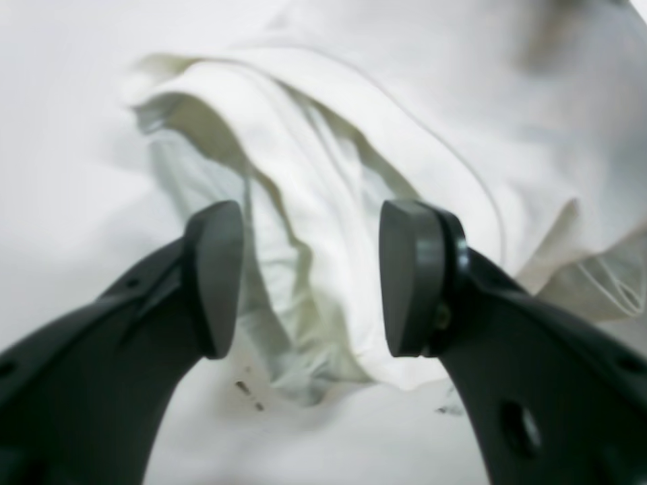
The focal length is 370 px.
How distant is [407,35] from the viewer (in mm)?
228

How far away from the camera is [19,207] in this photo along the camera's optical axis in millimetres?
264

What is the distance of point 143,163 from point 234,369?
155mm

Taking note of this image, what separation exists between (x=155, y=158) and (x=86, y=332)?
0.714ft

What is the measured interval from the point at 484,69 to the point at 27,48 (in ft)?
1.028

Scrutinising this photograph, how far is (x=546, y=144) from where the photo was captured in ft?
0.694

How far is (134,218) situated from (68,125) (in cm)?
8.5

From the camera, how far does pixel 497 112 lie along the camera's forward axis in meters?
0.216

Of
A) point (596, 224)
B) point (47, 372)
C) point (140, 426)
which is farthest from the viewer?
point (596, 224)

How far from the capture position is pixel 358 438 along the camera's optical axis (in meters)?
0.227

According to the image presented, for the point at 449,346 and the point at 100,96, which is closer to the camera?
the point at 449,346

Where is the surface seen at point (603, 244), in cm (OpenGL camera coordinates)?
(15.0, -0.1, -19.6)

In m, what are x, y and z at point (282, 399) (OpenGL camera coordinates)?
(-0.026, -0.098, -0.227)

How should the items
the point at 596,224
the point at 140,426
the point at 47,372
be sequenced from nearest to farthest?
1. the point at 47,372
2. the point at 140,426
3. the point at 596,224

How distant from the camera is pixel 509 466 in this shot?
71 mm

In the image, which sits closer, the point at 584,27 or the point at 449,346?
the point at 449,346

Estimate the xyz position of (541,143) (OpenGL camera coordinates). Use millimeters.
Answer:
(126, 57, -212)

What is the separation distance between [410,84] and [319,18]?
74mm

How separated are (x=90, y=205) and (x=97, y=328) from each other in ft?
0.781

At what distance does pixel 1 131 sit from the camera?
26.2cm

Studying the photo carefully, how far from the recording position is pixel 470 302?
8.1cm

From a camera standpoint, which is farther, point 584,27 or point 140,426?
point 584,27

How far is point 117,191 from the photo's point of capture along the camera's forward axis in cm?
25.9
